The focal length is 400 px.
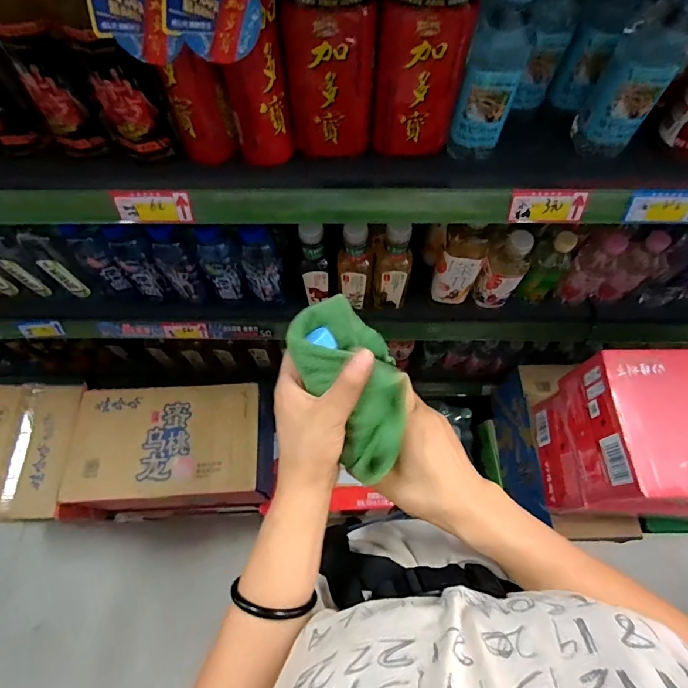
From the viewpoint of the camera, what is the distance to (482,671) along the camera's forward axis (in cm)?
21.6

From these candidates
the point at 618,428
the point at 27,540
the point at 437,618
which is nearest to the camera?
the point at 437,618

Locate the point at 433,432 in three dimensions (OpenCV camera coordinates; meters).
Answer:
(0.077, 0.076, 0.345)

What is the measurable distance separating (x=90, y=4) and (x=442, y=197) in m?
0.38

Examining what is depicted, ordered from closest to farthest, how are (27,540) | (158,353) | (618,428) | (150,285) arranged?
(618,428) < (150,285) < (158,353) < (27,540)

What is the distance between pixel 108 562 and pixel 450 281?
1425mm

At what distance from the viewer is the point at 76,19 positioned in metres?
0.34

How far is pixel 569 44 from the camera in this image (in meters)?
0.43

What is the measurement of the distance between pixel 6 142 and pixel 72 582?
1.40 meters

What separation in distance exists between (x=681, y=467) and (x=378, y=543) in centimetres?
44.9

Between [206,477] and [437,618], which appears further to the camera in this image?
[206,477]

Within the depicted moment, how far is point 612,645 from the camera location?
0.732 feet

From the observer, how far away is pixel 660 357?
0.61 metres

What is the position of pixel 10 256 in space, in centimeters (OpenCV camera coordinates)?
(-55.4, -14.5, 66.5)

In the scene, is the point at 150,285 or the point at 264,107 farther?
the point at 150,285

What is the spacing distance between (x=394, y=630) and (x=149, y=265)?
2.130 ft

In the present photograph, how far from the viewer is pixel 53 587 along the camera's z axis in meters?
1.27

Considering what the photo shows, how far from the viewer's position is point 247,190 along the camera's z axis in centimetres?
48.9

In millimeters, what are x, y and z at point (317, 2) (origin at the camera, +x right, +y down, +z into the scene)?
(-22, -289, 338)

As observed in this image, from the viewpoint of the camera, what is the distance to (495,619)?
0.825 ft

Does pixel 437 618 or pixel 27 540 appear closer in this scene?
pixel 437 618

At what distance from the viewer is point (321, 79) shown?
0.39m

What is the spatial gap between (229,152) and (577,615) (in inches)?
20.73
